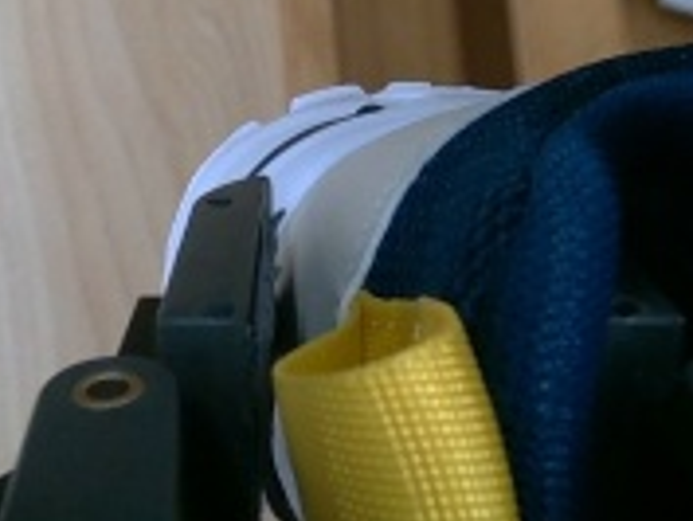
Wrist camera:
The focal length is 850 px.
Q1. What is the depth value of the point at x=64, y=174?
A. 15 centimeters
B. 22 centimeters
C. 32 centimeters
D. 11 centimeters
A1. C

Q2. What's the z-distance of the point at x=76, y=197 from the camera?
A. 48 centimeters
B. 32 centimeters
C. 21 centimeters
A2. B

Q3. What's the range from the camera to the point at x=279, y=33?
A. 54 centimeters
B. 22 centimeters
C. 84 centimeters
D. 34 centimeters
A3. D

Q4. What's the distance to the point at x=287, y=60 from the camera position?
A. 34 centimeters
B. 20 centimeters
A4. A

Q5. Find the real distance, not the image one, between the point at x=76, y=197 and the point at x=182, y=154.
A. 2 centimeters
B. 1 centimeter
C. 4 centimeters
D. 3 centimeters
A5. C

